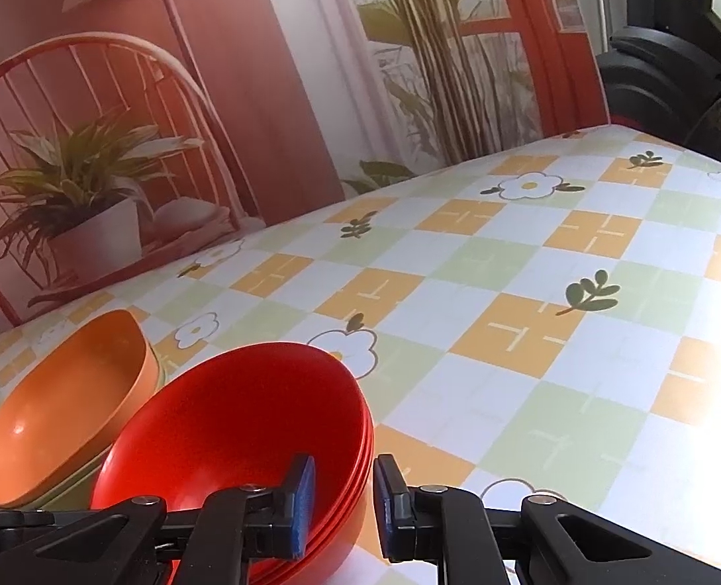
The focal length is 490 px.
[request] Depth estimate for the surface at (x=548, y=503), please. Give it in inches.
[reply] 3.4 in.
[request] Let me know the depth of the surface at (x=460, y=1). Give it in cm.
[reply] It's roughly 54.6 cm from the lens.
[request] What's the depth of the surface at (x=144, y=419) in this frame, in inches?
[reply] Roughly 7.2 in.
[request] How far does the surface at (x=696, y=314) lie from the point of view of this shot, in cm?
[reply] The depth is 22.3 cm.
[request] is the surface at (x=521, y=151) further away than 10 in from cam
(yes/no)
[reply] yes
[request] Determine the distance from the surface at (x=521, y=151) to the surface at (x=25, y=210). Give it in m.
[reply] Somewhere around 0.633 m.
